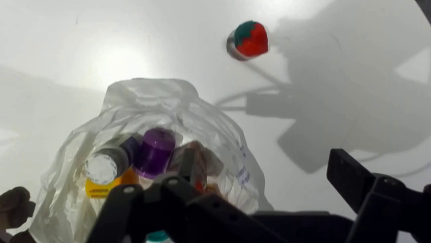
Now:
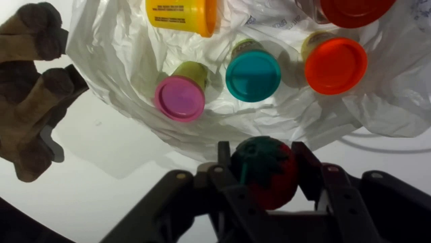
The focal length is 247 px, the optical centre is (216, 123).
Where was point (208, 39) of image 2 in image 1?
hidden
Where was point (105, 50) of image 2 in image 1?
[58, 217]
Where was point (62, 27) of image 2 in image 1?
[29, 199]
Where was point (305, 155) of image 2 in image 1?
on the gripper
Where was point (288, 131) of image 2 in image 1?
out of view
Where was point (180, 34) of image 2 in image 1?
hidden
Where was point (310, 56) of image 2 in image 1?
hidden
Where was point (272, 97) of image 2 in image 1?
hidden
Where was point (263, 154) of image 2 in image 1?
moved
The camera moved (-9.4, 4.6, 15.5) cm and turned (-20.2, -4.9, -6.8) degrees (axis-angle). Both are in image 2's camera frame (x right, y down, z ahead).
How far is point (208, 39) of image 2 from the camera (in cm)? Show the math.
In image 1: hidden, so can't triangulate
Depth ≈ 26.0 cm
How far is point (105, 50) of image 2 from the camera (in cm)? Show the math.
In image 1: (58, 217)
Lens distortion: small
Corrected for the turn = (58, 217) rotated by (20.2, 4.9, 6.8) degrees = (90, 108)
Parallax in y = 108 - 50 = 58 px
Pixels from centre = 108 - 123 = -15 px
Depth = (focal length · move down - pixels from centre · move ahead) / parallax = (247 · 4.6 - (-15) · 15.5) / 58 = (1136.2 - (-232.5)) / 58 = 1368.7 / 58 = 23.6 cm
